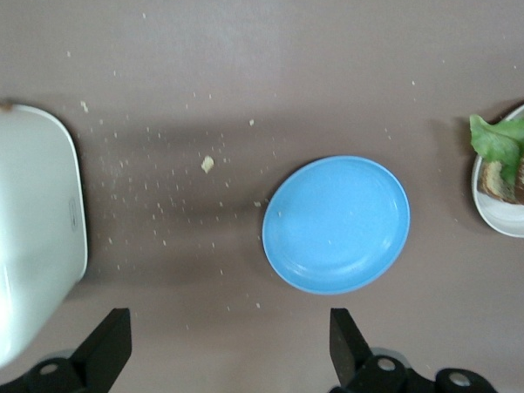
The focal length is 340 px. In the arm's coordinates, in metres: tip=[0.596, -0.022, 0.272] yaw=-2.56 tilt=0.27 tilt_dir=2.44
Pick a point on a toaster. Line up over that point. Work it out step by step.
Toaster: at (28, 219)
Spot straight below the gripper: (226, 162)
Offset right in the image ≈ -0.178 m
Offset up in the image ≈ -0.010 m
Image right, in the arm's axes = (cos(yaw), sin(yaw)) = (cos(-2.56), sin(-2.56)) = (-0.836, -0.549)
Image up, in the arm's axes = (-sin(yaw), cos(yaw)) = (0.549, -0.836)
Move = offset right × image right + offset up × image up = -0.178 × (-0.836, -0.549) + (-0.010) × (0.549, -0.836) = (0.143, 0.106) m
New position = tip + move = (0.596, -0.022) + (0.143, 0.106) = (0.739, 0.084) m
Length of the move = √(0.143² + 0.106²) = 0.178 m
Lined up before moving (within 0.02 m)? 0.178 ≥ 0.02, so no
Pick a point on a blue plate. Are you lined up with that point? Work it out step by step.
Blue plate: at (336, 229)
Spot straight below the gripper: (226, 162)
Offset right in the image ≈ 0.145 m
Offset up in the image ≈ -0.101 m
Image right, in the arm's axes = (cos(yaw), sin(yaw)) = (cos(-2.56), sin(-2.56)) = (-0.836, -0.549)
Image up, in the arm's axes = (-sin(yaw), cos(yaw)) = (0.549, -0.836)
Move = offset right × image right + offset up × image up = 0.145 × (-0.836, -0.549) + (-0.101) × (0.549, -0.836) = (-0.177, 0.005) m
New position = tip + move = (0.596, -0.022) + (-0.177, 0.005) = (0.419, -0.017) m
Length of the move = √((-0.177)² + 0.005²) = 0.177 m
Lined up (within 0.02 m)? 0.177 ≥ 0.02, so no
